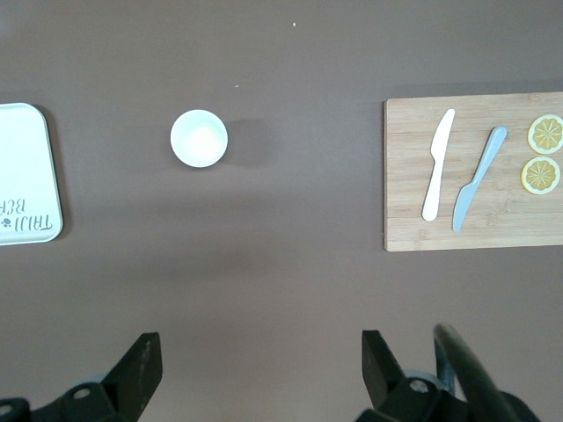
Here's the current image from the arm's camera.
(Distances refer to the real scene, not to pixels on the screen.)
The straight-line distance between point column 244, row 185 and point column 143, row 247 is 19.7 cm.
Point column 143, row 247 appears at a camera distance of 56.1 cm.
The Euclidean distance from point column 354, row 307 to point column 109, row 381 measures 50.2 cm.
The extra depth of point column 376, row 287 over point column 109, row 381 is 45.4 cm.
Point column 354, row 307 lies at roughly 57.2 cm from the camera.
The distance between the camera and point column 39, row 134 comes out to 53.4 cm.
